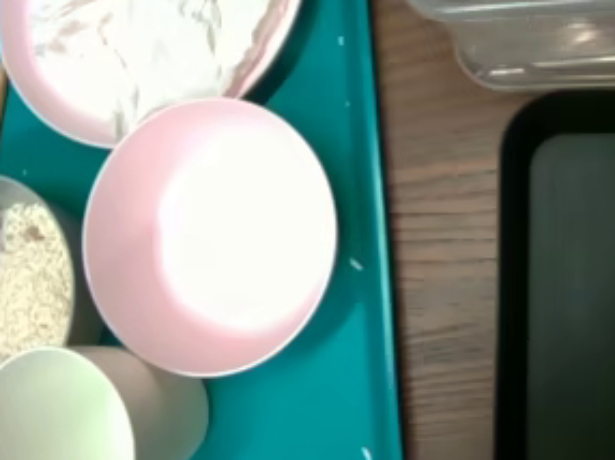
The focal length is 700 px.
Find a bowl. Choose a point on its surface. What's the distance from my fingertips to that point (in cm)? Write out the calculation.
Where the fingertips would meet: at (312, 427), depth ~ 9.5 cm
Bowl: at (207, 256), depth ~ 33.6 cm
Ahead = object depth - fingertip depth = 33.6 - 9.5 = 24.1 cm
Right of the fingertips ~ -5.1 cm
Down from the fingertips ~ 0.6 cm
Distance = sqrt(ahead**2 + right**2 + down**2) = sqrt(24.1**2 + (-5.1)**2 + 0.6**2) = 24.6 cm
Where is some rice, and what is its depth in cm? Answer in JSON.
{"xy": [7, 310], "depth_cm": 36.4}
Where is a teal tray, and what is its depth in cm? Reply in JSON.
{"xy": [304, 413], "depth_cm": 32.1}
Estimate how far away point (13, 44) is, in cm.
38.3
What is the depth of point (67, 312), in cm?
35.3
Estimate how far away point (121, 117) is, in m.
0.361
